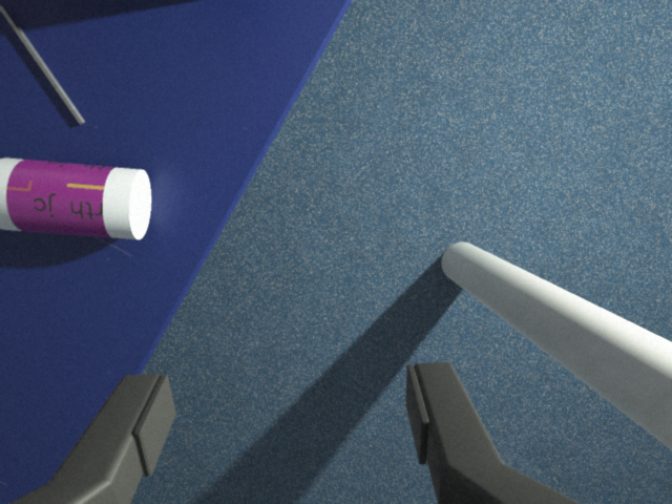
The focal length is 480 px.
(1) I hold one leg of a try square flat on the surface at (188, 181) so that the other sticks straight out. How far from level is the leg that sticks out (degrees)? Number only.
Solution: 90
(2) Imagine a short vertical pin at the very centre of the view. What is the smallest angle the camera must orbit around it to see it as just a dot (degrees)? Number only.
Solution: 12
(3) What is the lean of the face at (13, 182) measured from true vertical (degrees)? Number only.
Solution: 64
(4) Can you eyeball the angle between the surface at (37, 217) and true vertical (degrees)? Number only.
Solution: 62
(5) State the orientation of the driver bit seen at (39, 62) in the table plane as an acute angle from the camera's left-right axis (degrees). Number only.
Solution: 59
